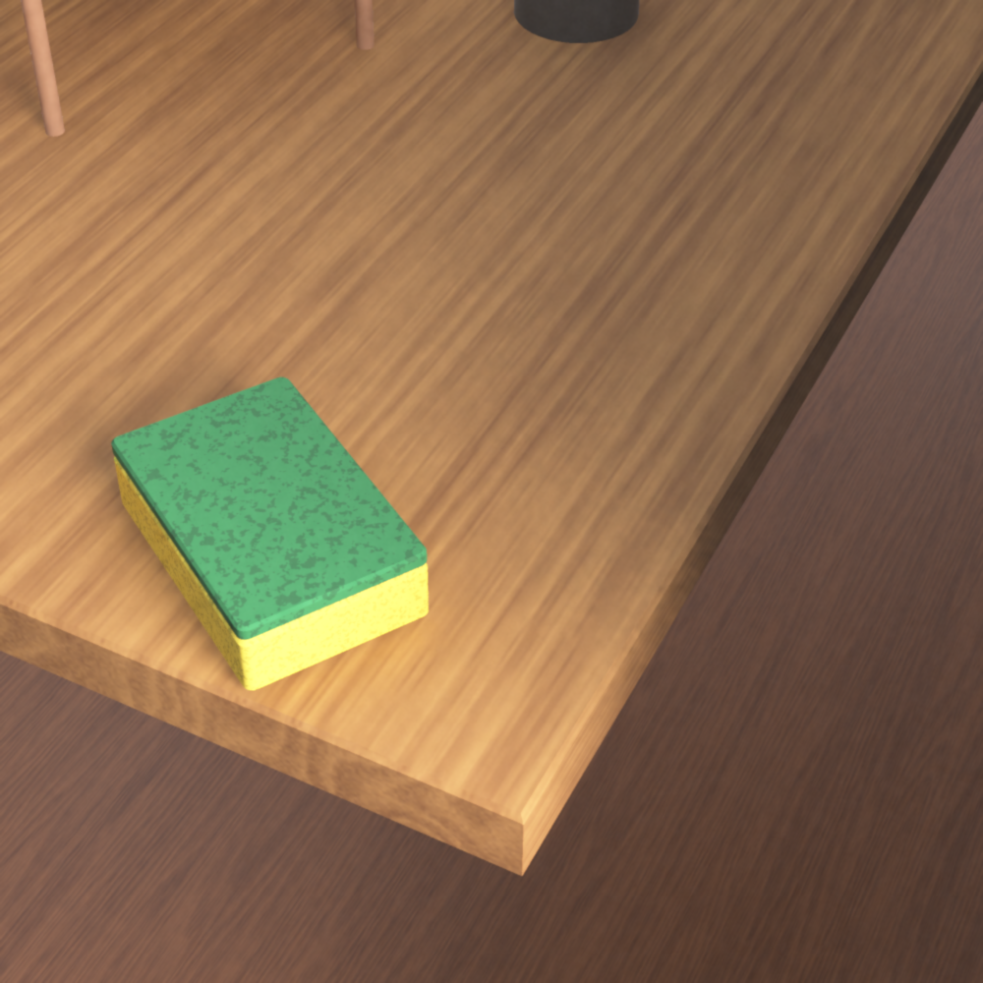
Guess how far point (137, 387) is from the lens. Round it.
0.67 meters.
The sponge near (270, 531) or point (879, 314): which one is farther away from the camera?
Point (879, 314).
From the camera, how far is point (488, 655)? Round it.
0.58 meters.
Is point (199, 494) less than 0.44 meters from the camera? Answer yes or no.
No.
Tell me the distance from the camera to point (322, 764). Round it.
0.56 meters.
